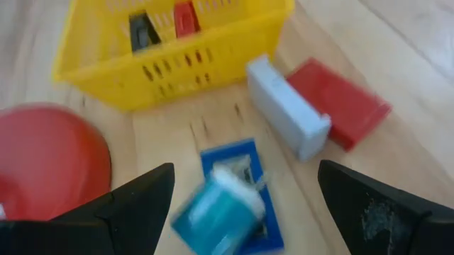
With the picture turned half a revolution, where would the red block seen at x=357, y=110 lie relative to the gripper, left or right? left
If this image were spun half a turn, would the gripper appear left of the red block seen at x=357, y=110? no
